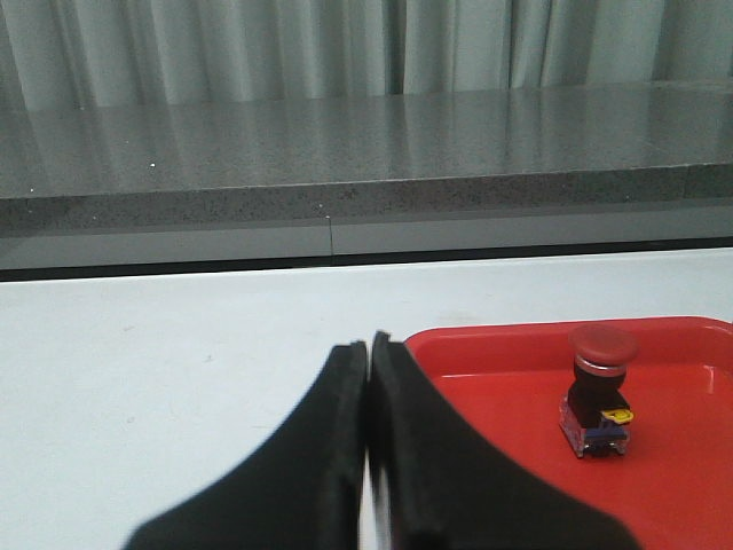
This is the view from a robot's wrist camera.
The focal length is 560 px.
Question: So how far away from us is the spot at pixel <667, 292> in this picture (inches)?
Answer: 21.6 inches, roughly.

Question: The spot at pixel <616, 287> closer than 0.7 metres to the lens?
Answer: Yes

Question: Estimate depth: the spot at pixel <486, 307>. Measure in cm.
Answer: Approximately 53.3 centimetres.

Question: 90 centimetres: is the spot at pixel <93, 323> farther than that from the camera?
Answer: No

